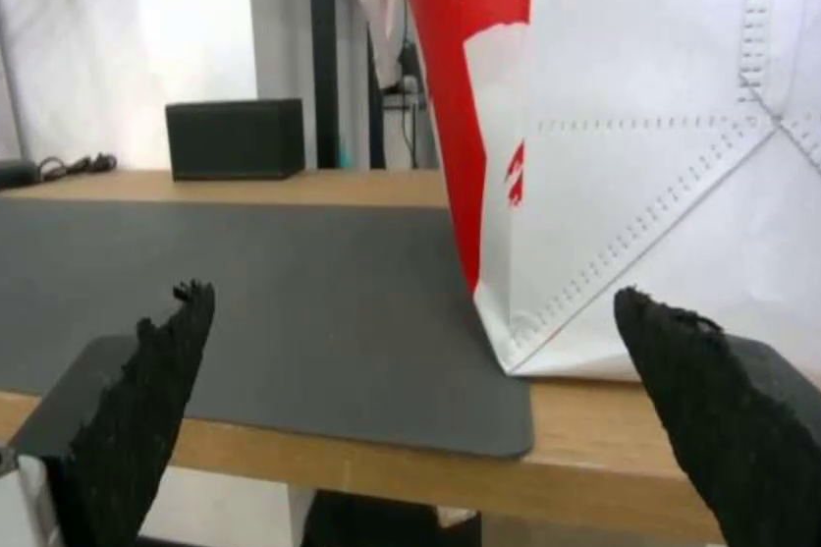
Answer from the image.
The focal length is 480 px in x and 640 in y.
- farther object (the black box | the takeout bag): black box
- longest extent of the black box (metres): 0.223
